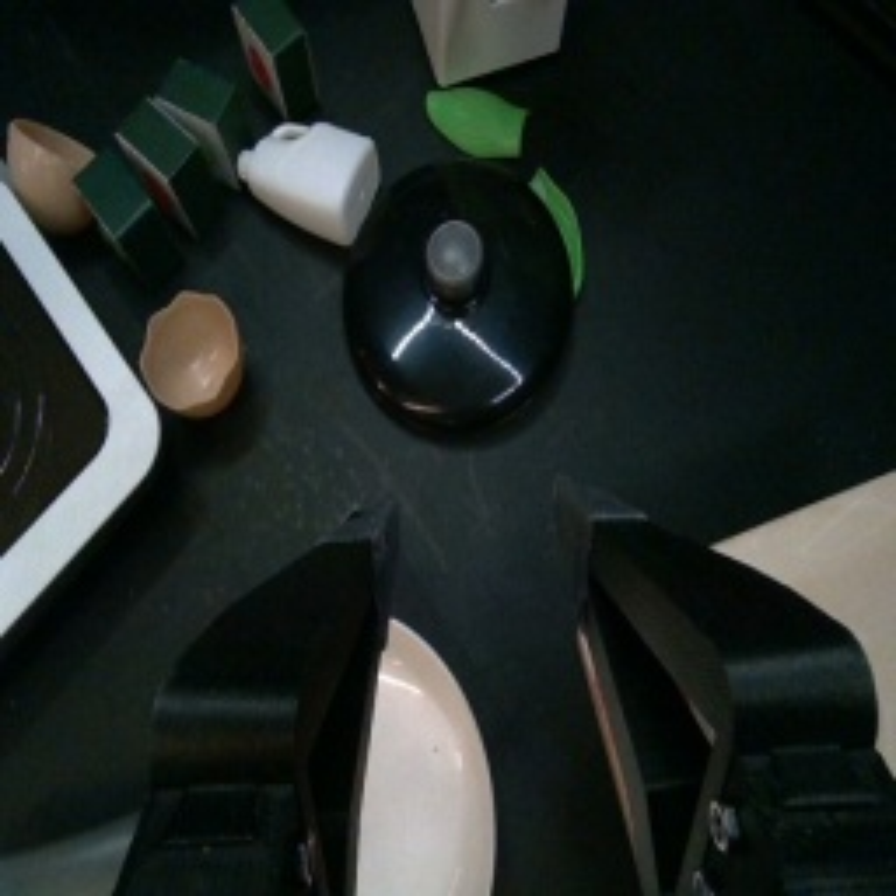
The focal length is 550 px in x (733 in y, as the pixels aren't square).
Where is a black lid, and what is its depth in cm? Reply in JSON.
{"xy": [456, 316], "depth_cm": 25.0}
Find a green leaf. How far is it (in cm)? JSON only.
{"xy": [502, 131], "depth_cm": 29.1}
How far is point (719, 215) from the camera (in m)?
0.289
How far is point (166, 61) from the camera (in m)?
0.315
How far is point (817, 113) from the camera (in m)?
0.308
